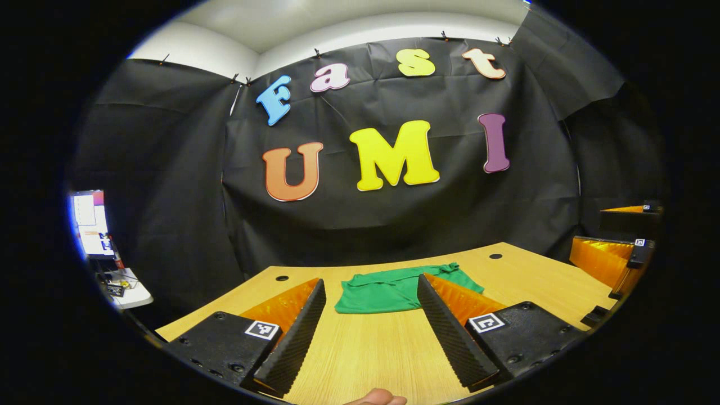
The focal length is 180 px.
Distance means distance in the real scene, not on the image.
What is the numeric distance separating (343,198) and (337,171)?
0.441ft

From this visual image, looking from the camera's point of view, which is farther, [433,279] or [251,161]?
[251,161]

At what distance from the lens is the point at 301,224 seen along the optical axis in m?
0.786

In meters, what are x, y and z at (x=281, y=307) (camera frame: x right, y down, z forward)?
(-0.048, 0.074, 0.088)

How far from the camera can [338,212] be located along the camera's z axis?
76.8 cm

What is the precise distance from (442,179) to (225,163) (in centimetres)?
112.2

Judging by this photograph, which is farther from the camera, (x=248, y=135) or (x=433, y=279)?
(x=248, y=135)

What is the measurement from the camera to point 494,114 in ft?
1.853

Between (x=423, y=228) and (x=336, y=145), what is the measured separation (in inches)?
22.20

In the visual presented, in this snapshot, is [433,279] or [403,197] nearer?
[433,279]

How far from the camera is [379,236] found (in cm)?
75.4

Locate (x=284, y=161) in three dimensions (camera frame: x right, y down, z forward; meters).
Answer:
(-0.361, -0.234, 0.798)

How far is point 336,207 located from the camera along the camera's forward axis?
769 millimetres

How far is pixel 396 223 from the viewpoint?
2.420 ft

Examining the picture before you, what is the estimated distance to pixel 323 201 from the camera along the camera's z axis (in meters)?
0.774

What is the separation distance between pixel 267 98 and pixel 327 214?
2.795 feet

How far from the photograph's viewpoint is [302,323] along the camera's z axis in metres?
0.078
